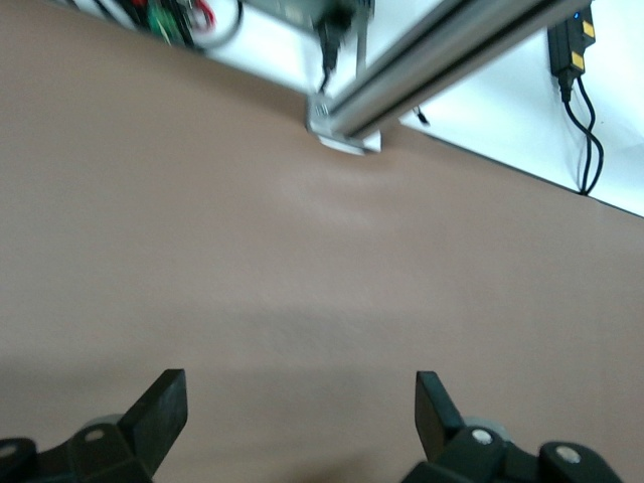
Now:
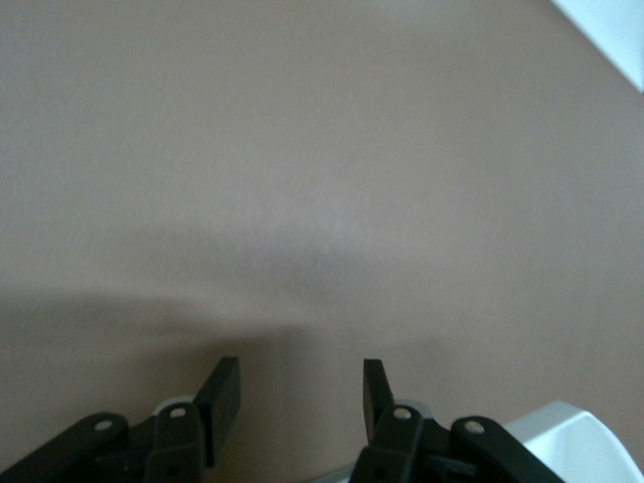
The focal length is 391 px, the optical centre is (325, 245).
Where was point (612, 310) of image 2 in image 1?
[613, 375]
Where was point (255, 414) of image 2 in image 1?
out of view
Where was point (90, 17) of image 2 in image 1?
[194, 302]
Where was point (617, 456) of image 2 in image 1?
out of view
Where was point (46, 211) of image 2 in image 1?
[184, 443]
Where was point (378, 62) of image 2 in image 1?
[377, 255]
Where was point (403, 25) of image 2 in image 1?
[387, 223]
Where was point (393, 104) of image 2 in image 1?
[394, 280]
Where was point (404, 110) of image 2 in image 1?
[402, 281]
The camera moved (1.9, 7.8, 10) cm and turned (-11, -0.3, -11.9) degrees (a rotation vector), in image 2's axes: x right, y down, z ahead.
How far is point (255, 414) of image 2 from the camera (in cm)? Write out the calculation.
Same point in image 1: out of view, so can't triangulate
Depth ≈ 26.0 cm
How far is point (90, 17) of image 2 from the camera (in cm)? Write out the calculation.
Same point in image 1: (194, 302)
Lens distortion: small
With the camera's turn undone = (194, 302) rotated by (11, 0.3, 11.9) degrees = (195, 199)
Disparity in y = 199 - 17 = 182 px
Pixels from centre = 199 - 245 = -46 px
Depth = (focal length * move down - pixels from centre * move ahead) / disparity = (391 * 7.8 - (-46) * 10) / 182 = (3049.8 - (-460)) / 182 = 3509.8 / 182 = 19.3 cm
